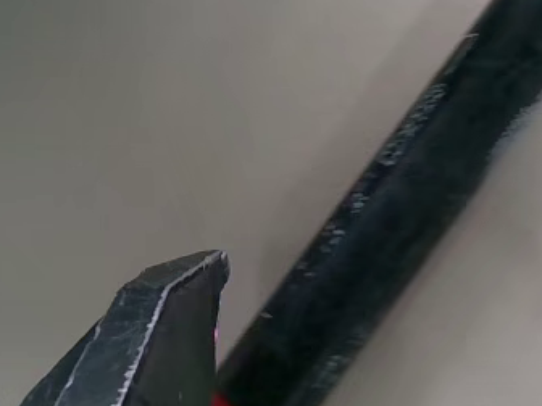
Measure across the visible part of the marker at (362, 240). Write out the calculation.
Real size ≈ 1.9 cm
Endpoints: (330, 217), (412, 277)
Size in pixels = √((412 − 330)² + (277 − 217)²) = 102 px
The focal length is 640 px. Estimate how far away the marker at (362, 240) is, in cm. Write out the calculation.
Depth = focal length × real size / size in pixels = 640 × 1.9 / 102 = 11.9 cm
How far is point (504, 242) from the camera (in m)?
0.12
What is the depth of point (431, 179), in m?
0.12
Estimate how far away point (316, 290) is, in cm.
11.5
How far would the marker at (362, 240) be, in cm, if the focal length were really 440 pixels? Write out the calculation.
Depth = focal length × real size / size in pixels = 440 × 1.9 / 102 = 8.2 cm
